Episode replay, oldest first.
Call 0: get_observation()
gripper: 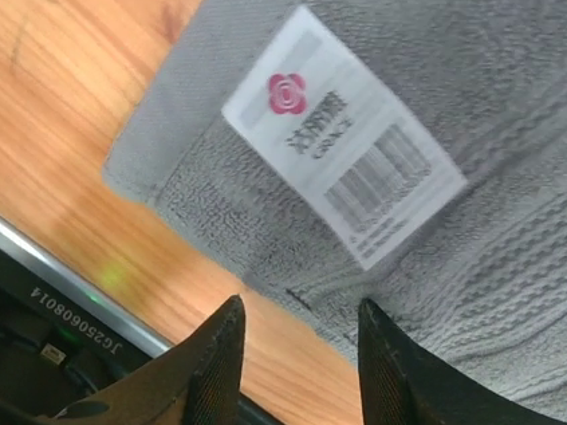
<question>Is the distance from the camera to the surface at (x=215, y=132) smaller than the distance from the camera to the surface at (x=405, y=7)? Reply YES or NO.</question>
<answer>NO</answer>
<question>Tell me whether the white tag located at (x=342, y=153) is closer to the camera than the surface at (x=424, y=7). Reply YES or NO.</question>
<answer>NO</answer>
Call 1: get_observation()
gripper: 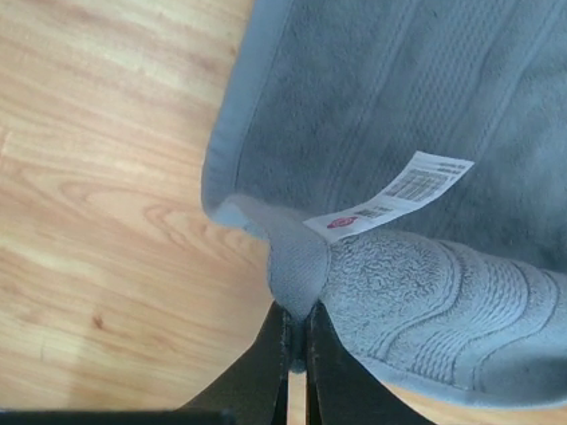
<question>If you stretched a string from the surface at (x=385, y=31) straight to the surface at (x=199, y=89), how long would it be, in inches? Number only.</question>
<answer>3.6</answer>
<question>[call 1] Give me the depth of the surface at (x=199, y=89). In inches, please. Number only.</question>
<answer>10.0</answer>
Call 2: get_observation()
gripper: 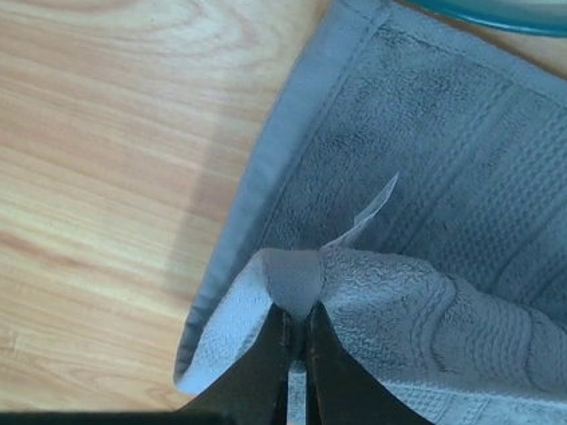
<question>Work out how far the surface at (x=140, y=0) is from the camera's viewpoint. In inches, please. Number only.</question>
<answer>6.5</answer>
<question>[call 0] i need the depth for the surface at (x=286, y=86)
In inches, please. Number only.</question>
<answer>4.7</answer>
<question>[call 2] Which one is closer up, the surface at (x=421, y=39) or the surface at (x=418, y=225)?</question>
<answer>surface at (x=421, y=39)</answer>
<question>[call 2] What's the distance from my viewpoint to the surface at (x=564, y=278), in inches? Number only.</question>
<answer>8.3</answer>
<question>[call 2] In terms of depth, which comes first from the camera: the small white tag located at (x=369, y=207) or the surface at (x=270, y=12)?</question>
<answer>surface at (x=270, y=12)</answer>
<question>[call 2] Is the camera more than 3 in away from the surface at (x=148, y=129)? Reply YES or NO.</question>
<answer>YES</answer>
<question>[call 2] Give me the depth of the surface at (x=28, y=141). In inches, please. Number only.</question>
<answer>7.8</answer>
